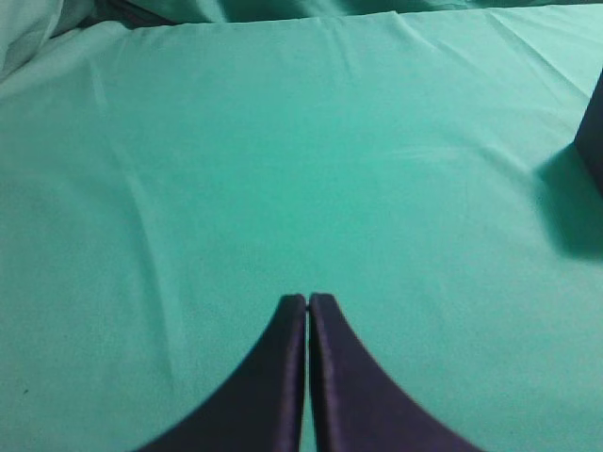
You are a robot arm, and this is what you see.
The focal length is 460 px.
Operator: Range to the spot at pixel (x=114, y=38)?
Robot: 22.1 in
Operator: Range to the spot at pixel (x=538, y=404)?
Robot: 9.2 in
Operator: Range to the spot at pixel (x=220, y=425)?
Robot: 2.5 in
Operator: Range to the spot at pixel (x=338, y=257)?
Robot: 12.1 in
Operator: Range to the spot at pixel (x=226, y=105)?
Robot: 17.8 in
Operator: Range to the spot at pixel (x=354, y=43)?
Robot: 20.9 in
